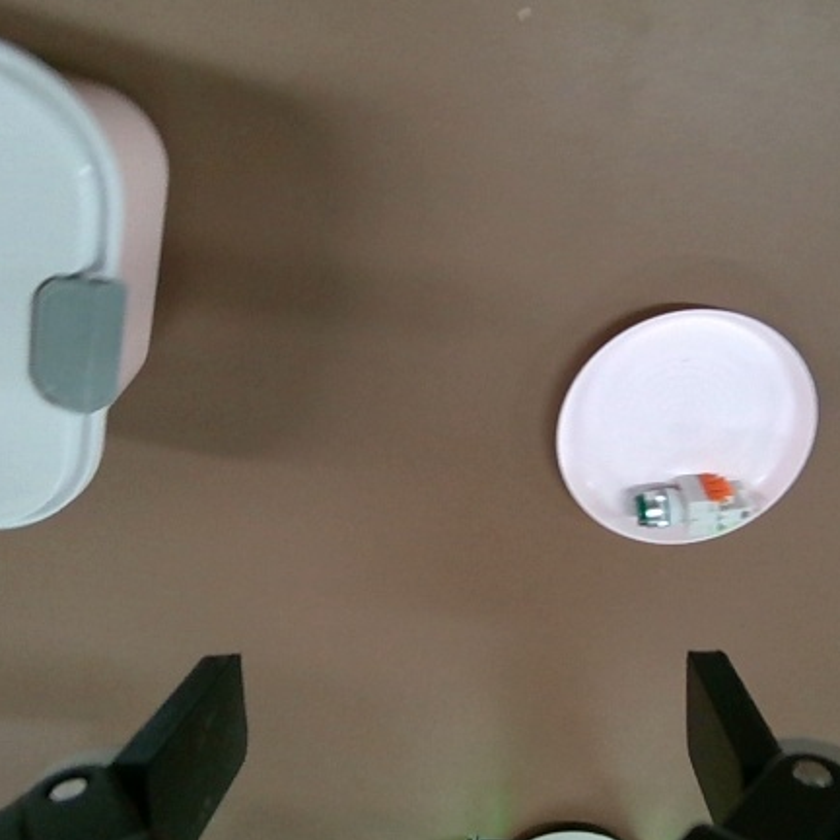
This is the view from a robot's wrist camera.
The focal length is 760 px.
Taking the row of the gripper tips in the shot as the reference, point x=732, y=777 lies below it.
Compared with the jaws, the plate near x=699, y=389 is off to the right.
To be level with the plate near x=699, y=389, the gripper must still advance 38 centimetres.
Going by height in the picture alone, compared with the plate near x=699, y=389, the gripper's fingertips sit lower.
